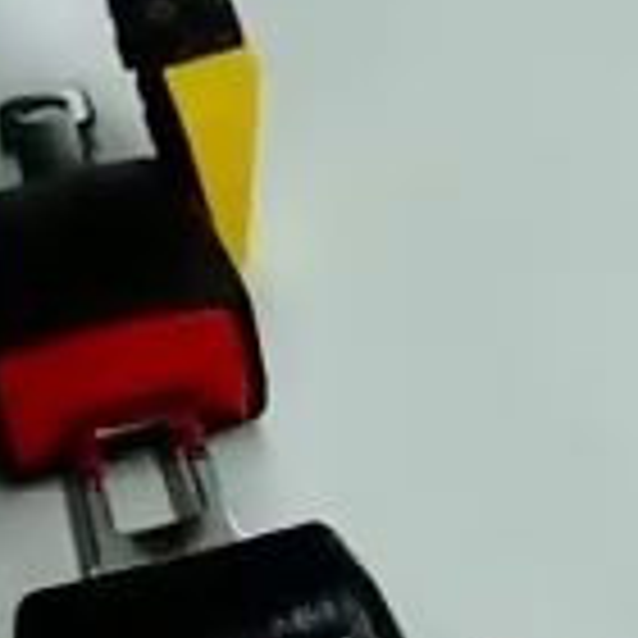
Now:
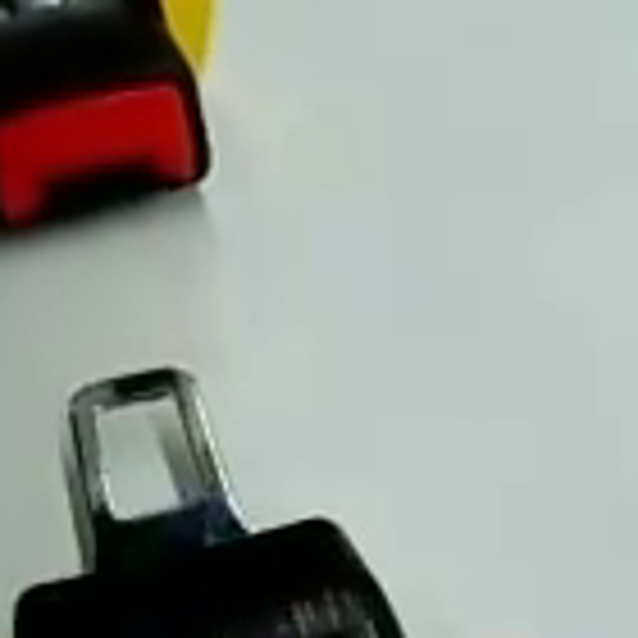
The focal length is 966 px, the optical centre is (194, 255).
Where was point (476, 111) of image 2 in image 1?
[557, 278]
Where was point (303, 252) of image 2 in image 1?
[375, 476]
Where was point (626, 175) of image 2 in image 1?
out of view
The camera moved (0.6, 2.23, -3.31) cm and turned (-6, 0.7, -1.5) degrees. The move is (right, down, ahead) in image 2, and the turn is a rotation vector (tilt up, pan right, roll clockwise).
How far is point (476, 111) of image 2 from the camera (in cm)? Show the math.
Match in image 1: (557, 278)
Lens distortion: too large to triangulate
Estimated depth ~ 23.6 cm
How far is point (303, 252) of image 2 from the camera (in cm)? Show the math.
Match in image 1: (375, 476)
Lens distortion: too large to triangulate
Estimated depth ~ 19.9 cm
